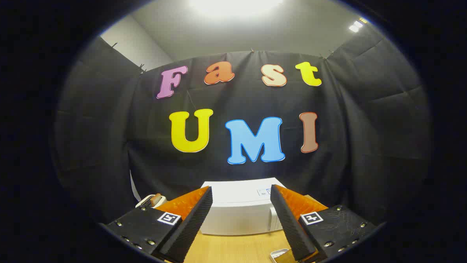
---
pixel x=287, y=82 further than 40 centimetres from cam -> Yes.
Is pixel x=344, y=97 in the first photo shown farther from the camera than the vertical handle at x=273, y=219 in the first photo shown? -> Yes.
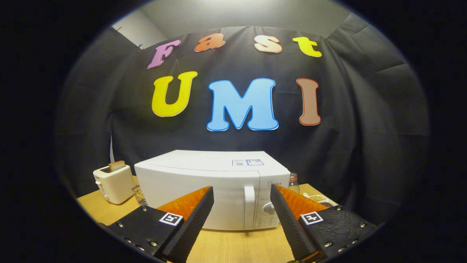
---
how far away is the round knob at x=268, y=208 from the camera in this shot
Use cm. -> Around 25.0 centimetres.
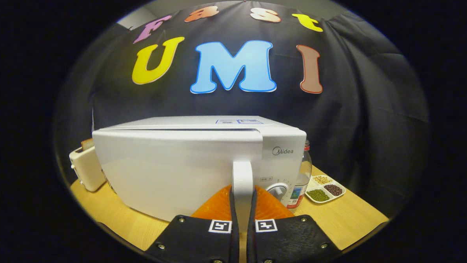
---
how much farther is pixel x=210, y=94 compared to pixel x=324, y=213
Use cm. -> Around 28.7 centimetres.
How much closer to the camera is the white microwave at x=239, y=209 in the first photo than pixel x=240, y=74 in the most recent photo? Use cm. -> 8.0 centimetres.
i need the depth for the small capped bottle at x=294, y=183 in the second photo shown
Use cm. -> Around 28.6 centimetres.
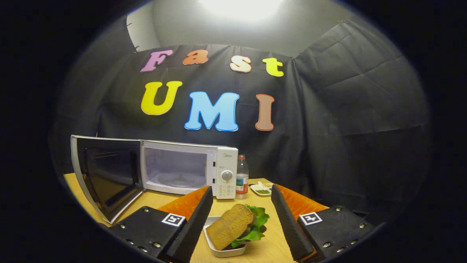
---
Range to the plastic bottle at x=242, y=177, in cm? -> Around 47.4 centimetres.
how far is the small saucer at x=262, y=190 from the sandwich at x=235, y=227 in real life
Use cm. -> Around 42.2 centimetres.
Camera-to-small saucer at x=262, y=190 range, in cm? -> Around 53.3 centimetres.
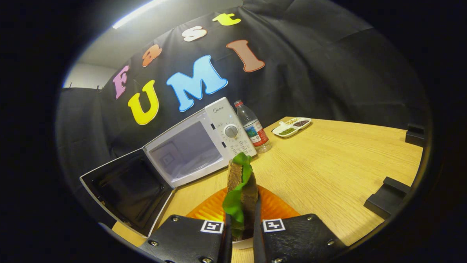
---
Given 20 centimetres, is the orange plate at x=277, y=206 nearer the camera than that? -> Yes.
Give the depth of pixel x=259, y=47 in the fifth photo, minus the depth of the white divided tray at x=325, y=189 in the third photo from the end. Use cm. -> 38.6 centimetres.
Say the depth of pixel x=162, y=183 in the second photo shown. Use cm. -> Around 25.7 centimetres.
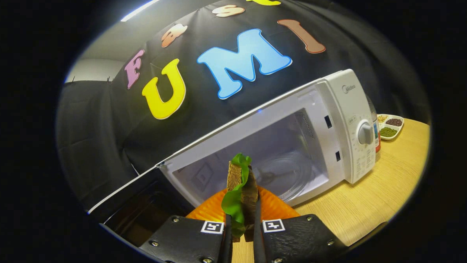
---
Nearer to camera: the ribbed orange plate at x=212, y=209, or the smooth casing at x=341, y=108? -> The ribbed orange plate.
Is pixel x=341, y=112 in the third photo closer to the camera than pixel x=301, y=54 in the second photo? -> Yes.
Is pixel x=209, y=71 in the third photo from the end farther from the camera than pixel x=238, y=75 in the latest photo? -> Yes.
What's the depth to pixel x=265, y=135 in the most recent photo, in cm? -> Around 45.1 centimetres.
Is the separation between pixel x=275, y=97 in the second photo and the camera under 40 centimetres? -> No.
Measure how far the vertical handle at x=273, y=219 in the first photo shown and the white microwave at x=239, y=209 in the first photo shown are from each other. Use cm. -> Around 15.2 centimetres.
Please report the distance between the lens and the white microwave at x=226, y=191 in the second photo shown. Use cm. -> Around 25.8 centimetres.
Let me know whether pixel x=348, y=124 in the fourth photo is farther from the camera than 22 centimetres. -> Yes.
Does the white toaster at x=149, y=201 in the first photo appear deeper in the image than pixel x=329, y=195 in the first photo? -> No.
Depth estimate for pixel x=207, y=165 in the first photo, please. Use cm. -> Around 75.5 centimetres.
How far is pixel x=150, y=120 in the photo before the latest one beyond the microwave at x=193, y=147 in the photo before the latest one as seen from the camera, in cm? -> Around 29.5 centimetres.
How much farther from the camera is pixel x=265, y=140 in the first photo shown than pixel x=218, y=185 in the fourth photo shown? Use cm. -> 31.0 centimetres.
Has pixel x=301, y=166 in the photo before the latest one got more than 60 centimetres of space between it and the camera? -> No.
